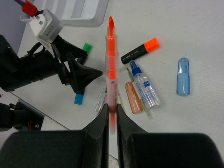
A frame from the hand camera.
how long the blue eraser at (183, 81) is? 0.087 meters
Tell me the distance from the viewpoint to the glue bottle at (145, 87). 0.330 meters
